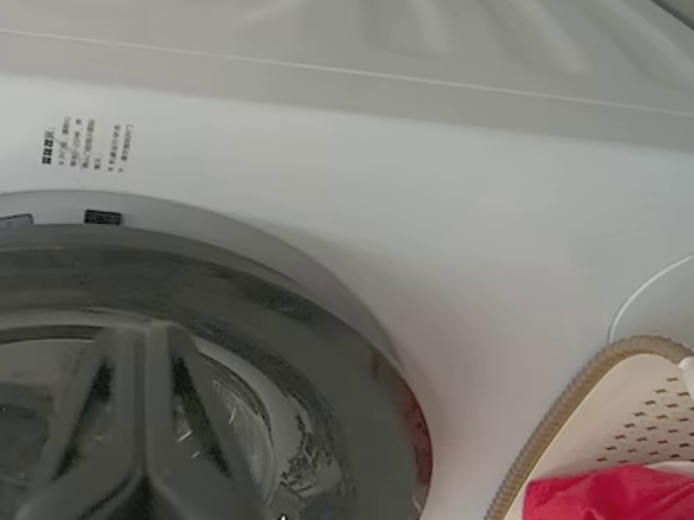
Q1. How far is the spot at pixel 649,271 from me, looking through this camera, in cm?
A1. 55.7 centimetres.

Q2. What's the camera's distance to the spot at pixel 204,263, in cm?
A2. 43.0 centimetres.

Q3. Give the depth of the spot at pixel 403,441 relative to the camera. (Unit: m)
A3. 0.539 metres.

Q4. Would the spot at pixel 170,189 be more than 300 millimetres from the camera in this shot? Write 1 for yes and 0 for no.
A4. 1

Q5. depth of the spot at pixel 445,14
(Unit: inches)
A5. 23.8 inches.

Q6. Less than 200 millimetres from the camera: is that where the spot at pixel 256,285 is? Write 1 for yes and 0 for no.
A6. 0

